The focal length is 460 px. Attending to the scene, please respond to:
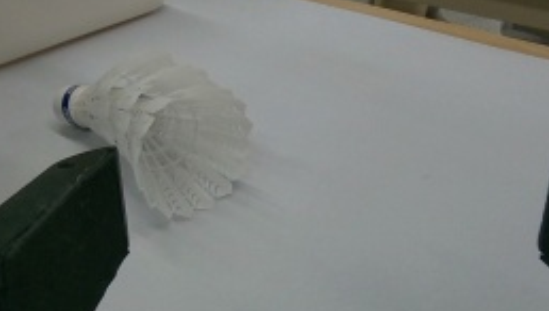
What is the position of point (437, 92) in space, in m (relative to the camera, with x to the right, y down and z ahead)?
(0.119, -0.046, 0.331)

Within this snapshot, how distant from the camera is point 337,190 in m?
0.242

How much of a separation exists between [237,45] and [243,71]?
51mm

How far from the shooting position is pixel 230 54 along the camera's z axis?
381 millimetres

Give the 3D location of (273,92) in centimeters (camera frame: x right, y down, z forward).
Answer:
(-0.1, -4.5, 32.8)

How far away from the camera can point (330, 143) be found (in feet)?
0.910

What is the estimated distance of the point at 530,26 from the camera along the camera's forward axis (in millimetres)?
1276

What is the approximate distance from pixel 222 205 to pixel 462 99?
196 millimetres

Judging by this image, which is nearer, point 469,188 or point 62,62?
point 469,188

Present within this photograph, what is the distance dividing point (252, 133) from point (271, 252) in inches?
3.80

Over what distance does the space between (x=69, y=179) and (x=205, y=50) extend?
12.58 inches

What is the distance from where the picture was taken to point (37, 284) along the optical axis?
0.226 ft

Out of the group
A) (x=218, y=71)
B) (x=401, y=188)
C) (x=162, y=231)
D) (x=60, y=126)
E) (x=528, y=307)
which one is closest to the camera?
(x=528, y=307)

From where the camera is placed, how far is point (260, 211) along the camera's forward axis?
0.751ft

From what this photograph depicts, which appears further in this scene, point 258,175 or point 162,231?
point 258,175

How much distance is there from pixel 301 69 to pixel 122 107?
0.172m

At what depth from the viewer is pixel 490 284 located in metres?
0.193

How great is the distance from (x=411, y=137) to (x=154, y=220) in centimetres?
15.9

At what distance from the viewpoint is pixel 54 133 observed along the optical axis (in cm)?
28.2

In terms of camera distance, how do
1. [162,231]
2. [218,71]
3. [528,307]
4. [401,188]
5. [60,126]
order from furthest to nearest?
[218,71], [60,126], [401,188], [162,231], [528,307]

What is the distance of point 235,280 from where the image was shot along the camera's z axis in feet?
0.639

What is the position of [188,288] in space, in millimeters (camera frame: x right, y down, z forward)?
(-35, 54, 191)

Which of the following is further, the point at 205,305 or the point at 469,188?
the point at 469,188
